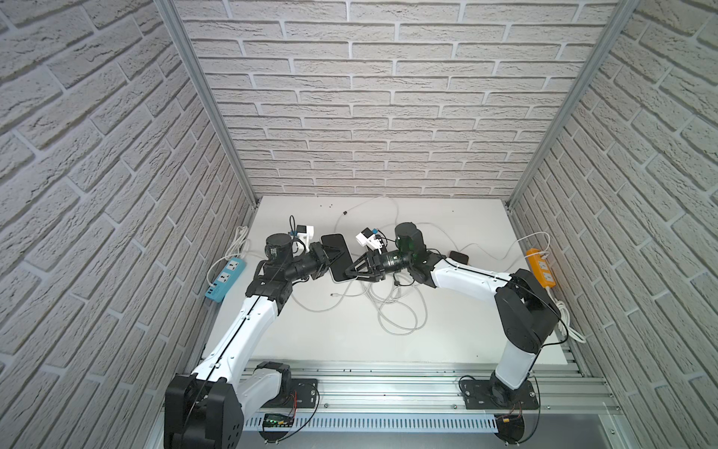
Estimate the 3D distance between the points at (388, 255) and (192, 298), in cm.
62.9
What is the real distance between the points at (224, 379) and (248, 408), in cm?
14.6
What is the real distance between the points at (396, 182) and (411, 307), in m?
0.54
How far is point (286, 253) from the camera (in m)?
0.62
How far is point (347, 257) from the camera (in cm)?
76.2
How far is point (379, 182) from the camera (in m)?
1.18
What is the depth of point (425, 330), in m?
0.87
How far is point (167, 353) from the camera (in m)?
0.74
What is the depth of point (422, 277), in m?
0.67
